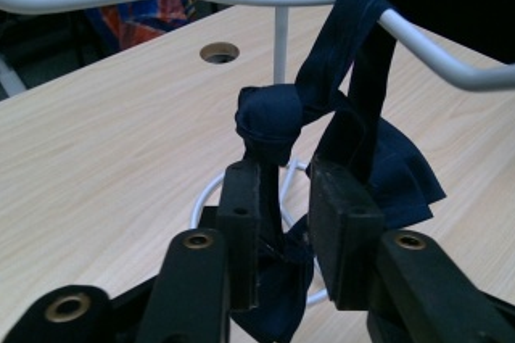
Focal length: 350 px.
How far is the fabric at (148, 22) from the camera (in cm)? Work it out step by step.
True size: about 25.5 cm
Opposite edges: (97, 31), (190, 15)
Apparent size = sqrt((190 - 97)^2 + (31 - 15)^2) = 94 px
Distance from the camera = focal length * true size / apparent size = 350 * 25.5 / 94 = 94.9 cm
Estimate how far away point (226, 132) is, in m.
0.35
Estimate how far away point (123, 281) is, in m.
0.25
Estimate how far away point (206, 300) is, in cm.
5.8
